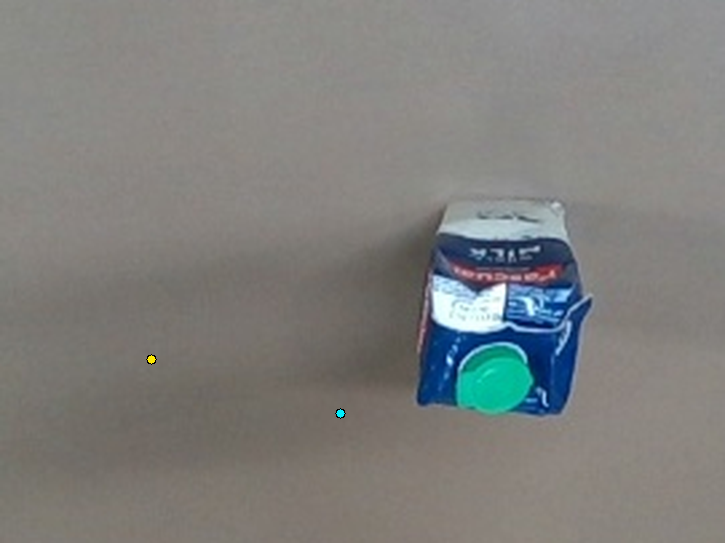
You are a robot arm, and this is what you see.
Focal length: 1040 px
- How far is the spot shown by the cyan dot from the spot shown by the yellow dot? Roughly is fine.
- 13 centimeters
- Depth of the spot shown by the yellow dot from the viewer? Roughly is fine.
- 69 centimeters
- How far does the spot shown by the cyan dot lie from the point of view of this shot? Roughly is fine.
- 69 centimeters
